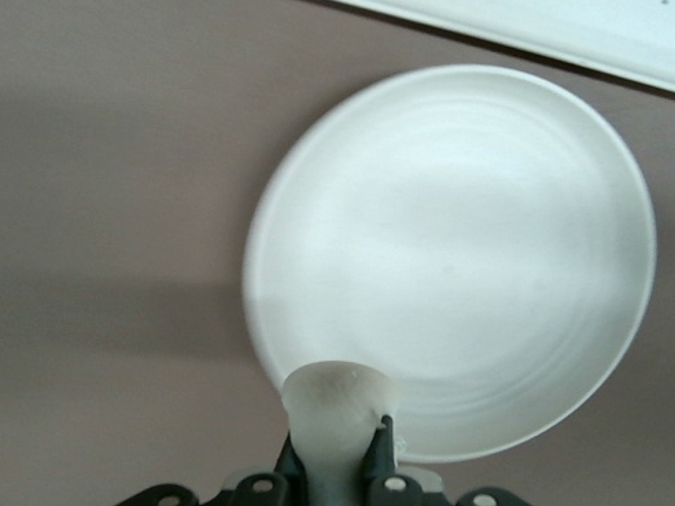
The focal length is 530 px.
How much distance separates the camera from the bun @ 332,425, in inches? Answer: 5.3 in
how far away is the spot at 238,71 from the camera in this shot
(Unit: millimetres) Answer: 239 mm
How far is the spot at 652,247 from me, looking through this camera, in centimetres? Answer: 25.3 cm
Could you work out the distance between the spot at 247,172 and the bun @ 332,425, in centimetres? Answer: 14.7 cm
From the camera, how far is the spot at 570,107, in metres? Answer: 0.232 m
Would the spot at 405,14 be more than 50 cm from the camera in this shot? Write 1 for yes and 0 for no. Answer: 0
